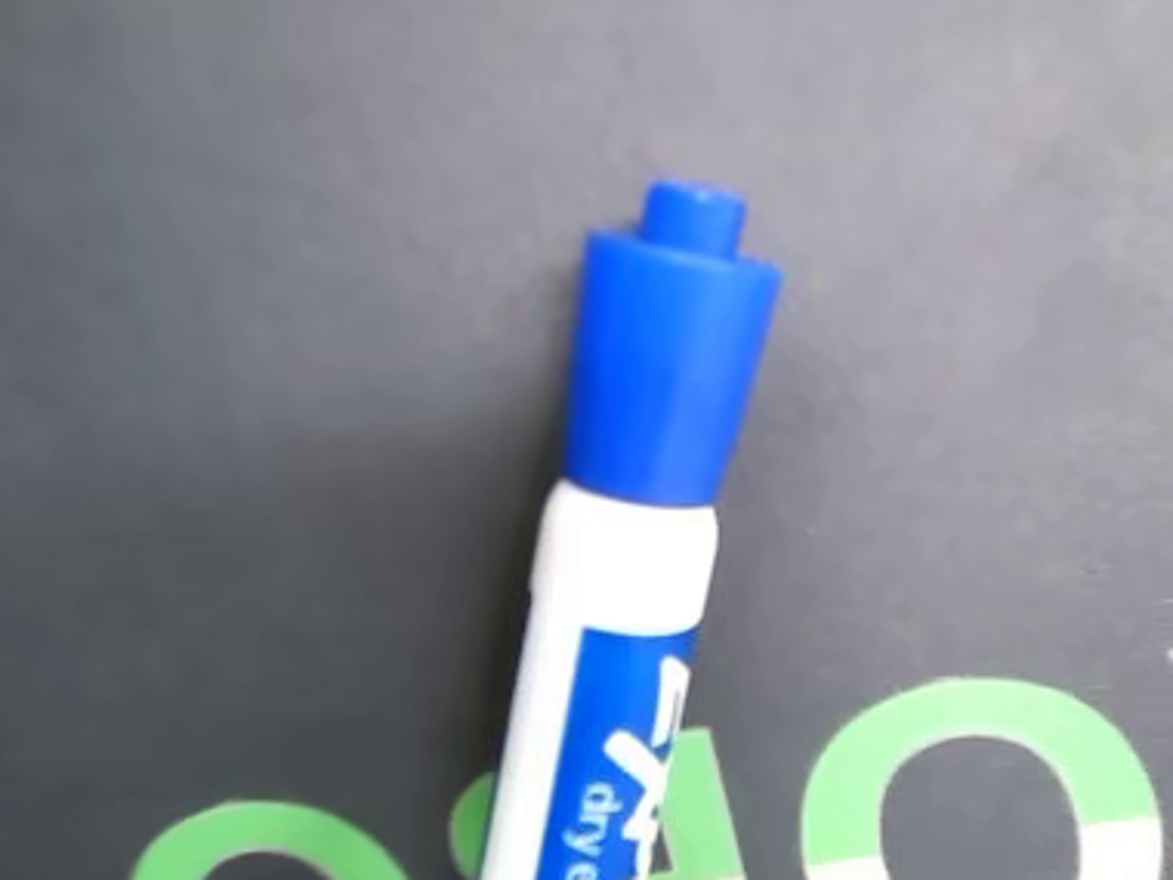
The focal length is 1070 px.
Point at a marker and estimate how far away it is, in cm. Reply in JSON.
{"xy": [674, 307], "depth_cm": 9.0}
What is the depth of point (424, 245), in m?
0.107
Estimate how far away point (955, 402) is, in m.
0.106
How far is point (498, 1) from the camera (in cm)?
10.1
